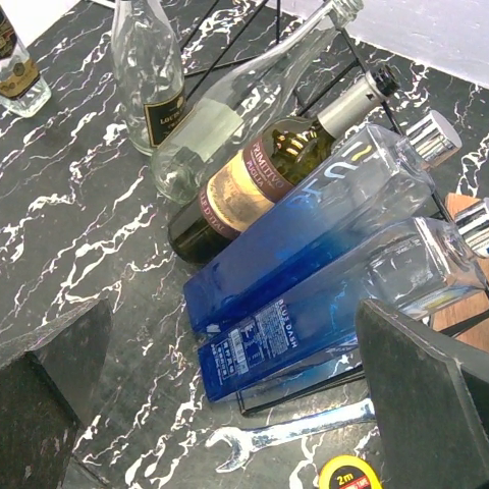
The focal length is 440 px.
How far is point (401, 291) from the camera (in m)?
0.292
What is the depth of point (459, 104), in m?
0.628
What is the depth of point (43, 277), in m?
0.560
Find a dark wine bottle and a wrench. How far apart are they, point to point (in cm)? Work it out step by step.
Dark wine bottle: at (280, 157), depth ≈ 41.6 cm
Wrench: at (248, 440), depth ≈ 45.9 cm
Gap across the image ≈ 28.7 cm
Depth gap = 45.9 − 41.6 = 4.3 cm
Total distance = √(gap across the image² + depth gap²) = √(28.7² + 4.3²) = 29.0 cm
